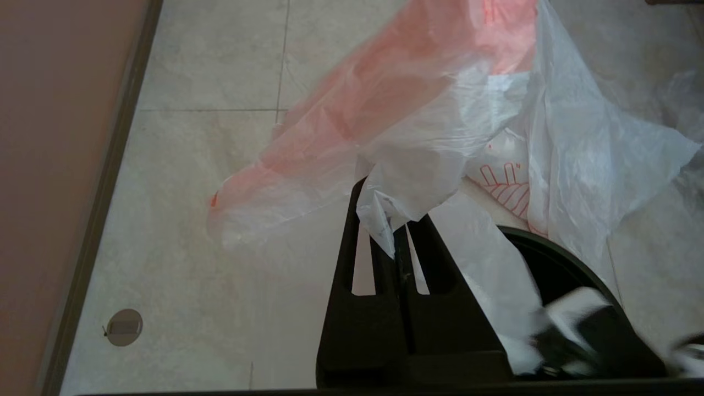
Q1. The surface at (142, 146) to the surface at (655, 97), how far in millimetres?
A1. about 1074 mm

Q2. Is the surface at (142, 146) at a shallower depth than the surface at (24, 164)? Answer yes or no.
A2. no

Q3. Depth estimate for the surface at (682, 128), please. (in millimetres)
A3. about 638 mm

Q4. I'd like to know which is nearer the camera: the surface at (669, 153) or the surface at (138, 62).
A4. the surface at (669, 153)

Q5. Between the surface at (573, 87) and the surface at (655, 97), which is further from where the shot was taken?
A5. the surface at (655, 97)

